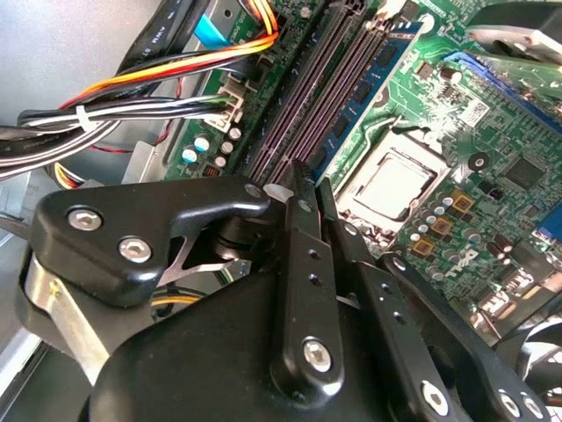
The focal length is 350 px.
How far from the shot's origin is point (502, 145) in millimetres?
196

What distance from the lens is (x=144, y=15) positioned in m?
0.17

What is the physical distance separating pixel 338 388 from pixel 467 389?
0.144 ft

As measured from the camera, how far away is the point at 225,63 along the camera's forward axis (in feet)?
0.43

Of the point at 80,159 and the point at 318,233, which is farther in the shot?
the point at 80,159

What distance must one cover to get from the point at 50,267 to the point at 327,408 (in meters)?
0.06

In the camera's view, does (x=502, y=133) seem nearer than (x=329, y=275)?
No

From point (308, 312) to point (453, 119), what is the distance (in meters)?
0.16

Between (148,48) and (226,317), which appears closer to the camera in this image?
(226,317)

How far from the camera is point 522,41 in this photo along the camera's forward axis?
0.12 meters

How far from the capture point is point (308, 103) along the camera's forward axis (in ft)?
0.58

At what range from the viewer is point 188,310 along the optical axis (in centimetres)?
6.9

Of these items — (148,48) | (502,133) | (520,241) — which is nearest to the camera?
(148,48)

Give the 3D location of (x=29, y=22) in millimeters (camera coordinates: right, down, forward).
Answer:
(-126, -93, 173)

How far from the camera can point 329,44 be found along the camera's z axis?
0.16m

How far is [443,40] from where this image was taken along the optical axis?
0.17 m

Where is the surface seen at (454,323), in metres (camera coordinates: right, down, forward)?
(0.050, 0.033, 0.099)

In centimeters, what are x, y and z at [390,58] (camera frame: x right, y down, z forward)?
(4.7, -6.4, 14.8)

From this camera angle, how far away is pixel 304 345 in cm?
6.4

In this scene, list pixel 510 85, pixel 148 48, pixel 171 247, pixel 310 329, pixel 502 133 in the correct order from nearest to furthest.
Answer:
pixel 310 329
pixel 171 247
pixel 148 48
pixel 510 85
pixel 502 133

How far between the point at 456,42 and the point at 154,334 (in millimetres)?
184

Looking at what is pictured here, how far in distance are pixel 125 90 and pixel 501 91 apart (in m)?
0.18

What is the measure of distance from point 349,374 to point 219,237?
0.186 ft
